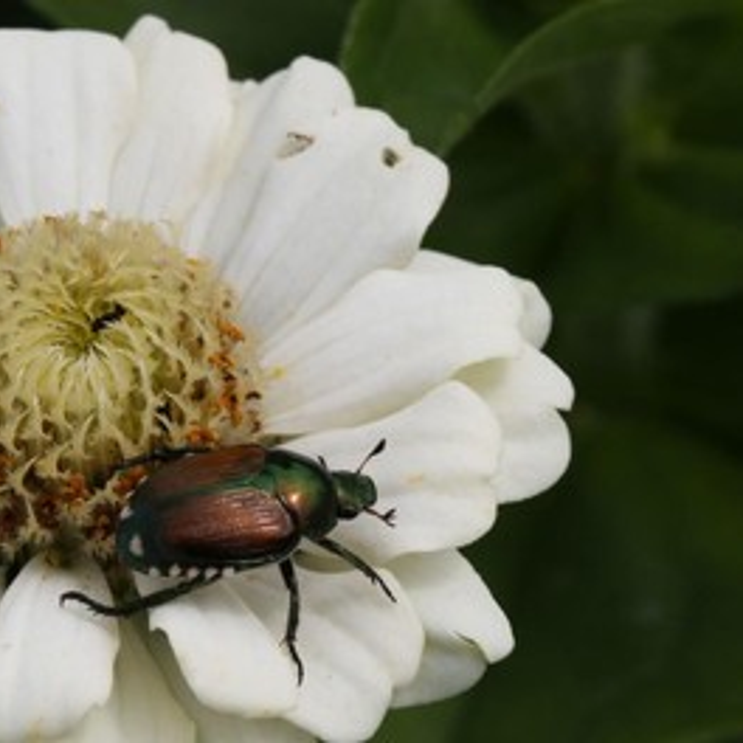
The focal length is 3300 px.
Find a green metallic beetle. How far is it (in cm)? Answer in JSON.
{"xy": [237, 522], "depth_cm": 14.6}
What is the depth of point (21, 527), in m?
0.152
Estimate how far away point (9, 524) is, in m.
0.153
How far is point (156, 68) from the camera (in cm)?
16.5
